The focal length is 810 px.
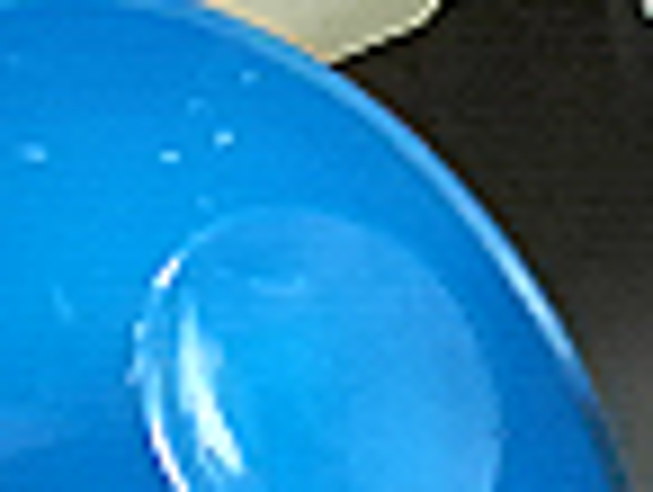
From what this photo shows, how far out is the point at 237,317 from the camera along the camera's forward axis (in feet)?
0.62

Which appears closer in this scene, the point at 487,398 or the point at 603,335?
the point at 487,398

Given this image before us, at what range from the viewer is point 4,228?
190 millimetres

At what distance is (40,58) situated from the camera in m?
0.16

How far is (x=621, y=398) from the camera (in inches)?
16.73

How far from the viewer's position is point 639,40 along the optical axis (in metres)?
0.43

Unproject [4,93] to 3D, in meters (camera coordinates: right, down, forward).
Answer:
(-0.062, -0.030, 0.171)

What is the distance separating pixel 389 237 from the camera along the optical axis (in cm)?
16.1

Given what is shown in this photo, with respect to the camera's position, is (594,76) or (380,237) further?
(594,76)

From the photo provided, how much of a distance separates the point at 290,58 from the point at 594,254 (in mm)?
342

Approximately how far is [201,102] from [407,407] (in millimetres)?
73

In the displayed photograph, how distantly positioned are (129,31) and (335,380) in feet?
0.27

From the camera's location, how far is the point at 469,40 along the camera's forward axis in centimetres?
49.4

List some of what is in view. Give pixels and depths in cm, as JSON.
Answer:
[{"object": "blue bowl", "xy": [165, 362], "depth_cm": 20.2}]

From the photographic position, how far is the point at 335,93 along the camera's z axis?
0.438 feet

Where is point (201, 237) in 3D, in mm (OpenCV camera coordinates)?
(-27, -2, 190)

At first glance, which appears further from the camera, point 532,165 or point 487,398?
point 532,165

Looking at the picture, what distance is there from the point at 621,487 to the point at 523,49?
40.0 centimetres
